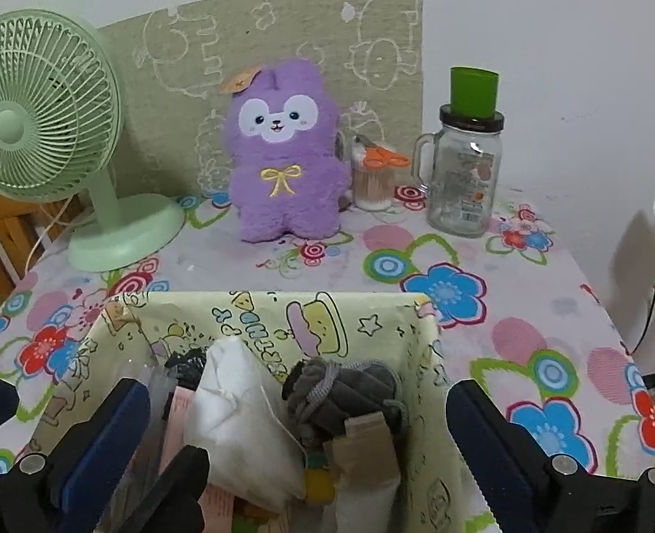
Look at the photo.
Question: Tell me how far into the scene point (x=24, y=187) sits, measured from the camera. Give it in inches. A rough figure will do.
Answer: ~12 inches

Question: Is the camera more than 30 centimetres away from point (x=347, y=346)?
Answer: no

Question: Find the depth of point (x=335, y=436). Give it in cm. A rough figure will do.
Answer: ~18 centimetres

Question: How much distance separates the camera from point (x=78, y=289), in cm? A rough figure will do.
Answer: ~38 centimetres

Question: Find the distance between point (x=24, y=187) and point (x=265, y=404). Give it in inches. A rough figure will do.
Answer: ~13 inches

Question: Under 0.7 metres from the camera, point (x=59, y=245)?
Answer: yes

